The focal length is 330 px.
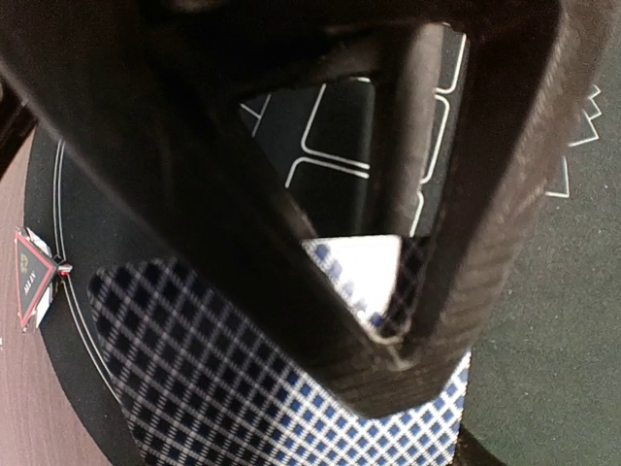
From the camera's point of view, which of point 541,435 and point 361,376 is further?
point 541,435

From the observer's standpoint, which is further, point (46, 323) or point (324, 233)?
point (46, 323)

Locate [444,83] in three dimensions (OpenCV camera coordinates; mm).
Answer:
(45, -57, 101)

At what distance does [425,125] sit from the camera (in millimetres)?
68

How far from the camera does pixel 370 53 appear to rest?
0.060 meters

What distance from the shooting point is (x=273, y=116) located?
0.379 ft

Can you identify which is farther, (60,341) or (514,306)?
(60,341)

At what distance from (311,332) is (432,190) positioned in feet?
0.249

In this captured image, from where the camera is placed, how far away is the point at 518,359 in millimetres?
89

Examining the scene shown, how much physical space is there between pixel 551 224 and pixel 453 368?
0.072 m

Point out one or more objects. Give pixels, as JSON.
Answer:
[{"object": "red triangle marker", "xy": [33, 278]}]

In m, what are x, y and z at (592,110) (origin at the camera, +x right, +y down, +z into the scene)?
(0.103, -0.050, 0.087)

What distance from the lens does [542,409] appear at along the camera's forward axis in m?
0.084

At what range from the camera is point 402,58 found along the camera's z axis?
6.2 centimetres

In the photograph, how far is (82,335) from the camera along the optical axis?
135 mm

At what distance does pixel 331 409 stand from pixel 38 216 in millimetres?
209

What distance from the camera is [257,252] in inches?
1.28

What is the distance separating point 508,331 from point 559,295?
2.2 cm
